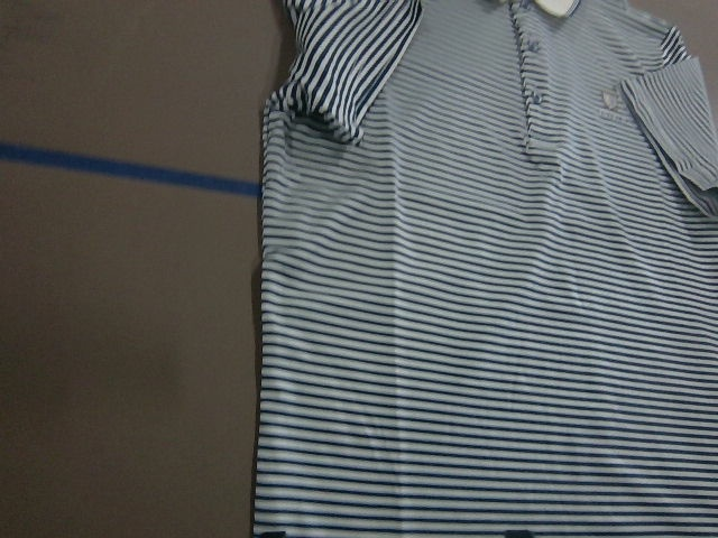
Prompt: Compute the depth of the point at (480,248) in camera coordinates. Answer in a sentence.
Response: The point at (480,248) is at a depth of 14.3 in.

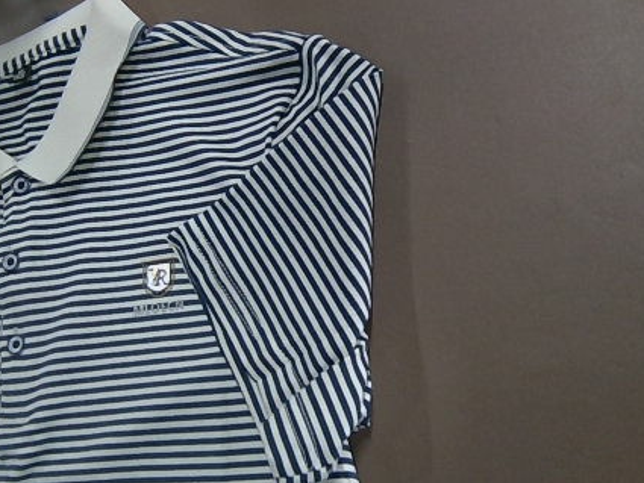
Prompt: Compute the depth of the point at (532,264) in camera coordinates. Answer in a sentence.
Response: The point at (532,264) is at a depth of 13.0 in.

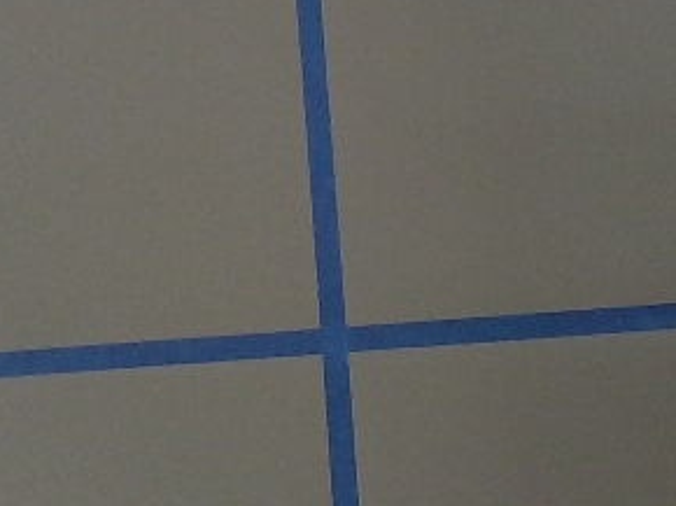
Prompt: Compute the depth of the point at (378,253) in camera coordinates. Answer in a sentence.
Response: The point at (378,253) is at a depth of 16.7 in.

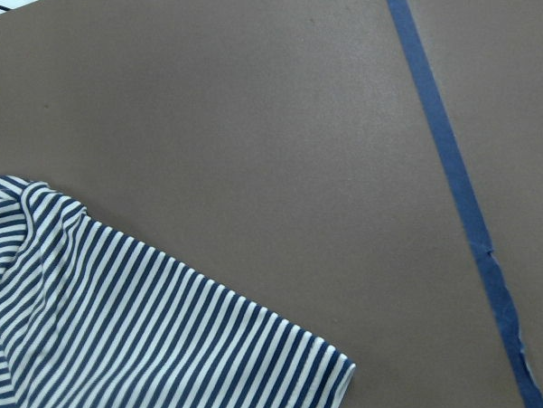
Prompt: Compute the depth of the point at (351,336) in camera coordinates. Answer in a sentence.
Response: The point at (351,336) is at a depth of 7.9 in.

